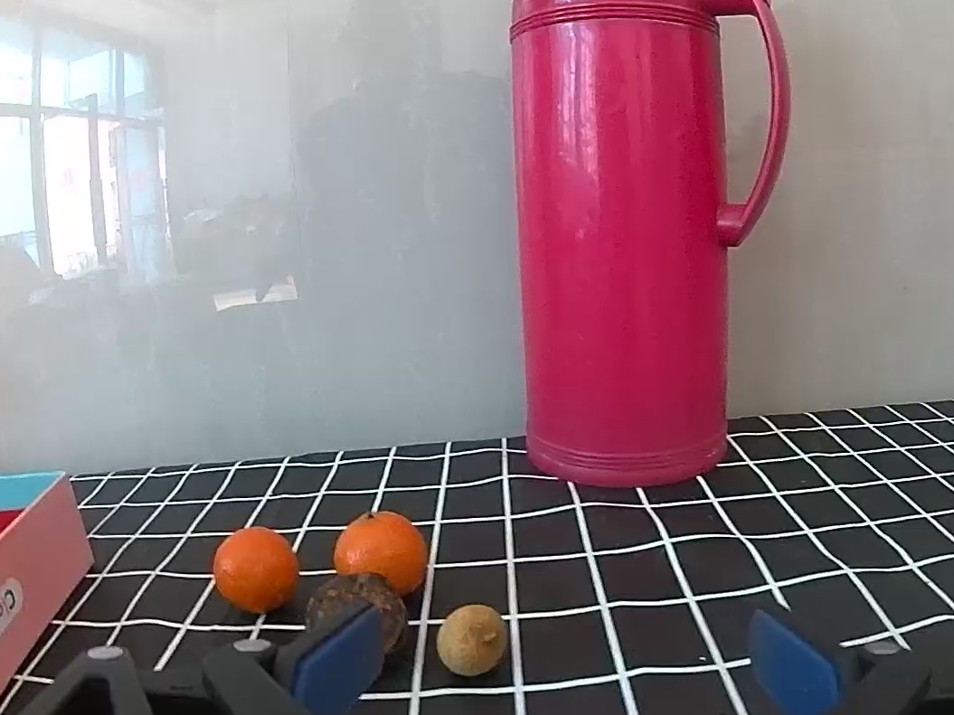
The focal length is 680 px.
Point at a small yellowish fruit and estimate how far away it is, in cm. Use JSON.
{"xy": [472, 640], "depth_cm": 23.4}
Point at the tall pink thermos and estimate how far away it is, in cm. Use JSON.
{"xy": [621, 200], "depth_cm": 34.9}
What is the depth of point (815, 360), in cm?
51.4
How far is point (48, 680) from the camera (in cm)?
22.1
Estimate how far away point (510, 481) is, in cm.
40.9
